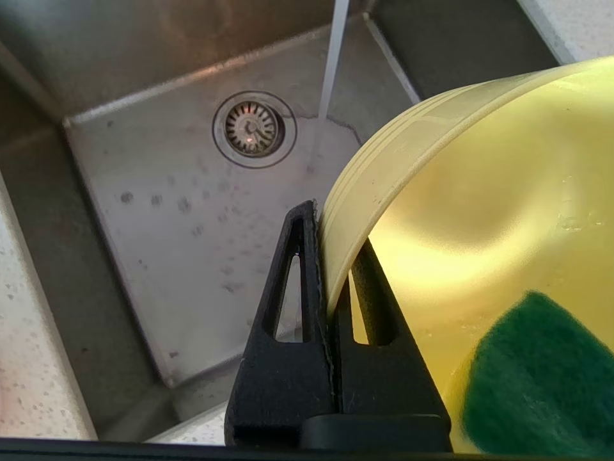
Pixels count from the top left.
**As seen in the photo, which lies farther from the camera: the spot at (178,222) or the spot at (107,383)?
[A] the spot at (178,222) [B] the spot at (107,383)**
[A] the spot at (178,222)

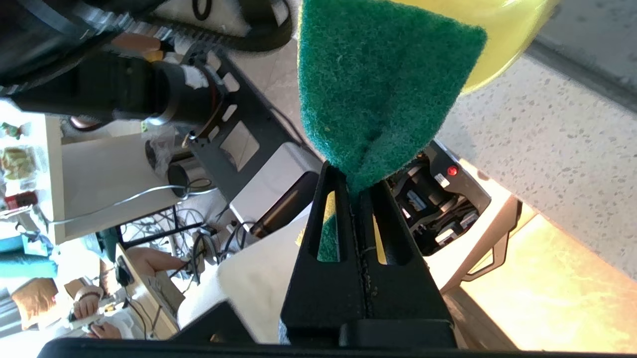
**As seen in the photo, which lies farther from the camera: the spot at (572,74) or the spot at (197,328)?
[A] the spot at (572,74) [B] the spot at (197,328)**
[A] the spot at (572,74)

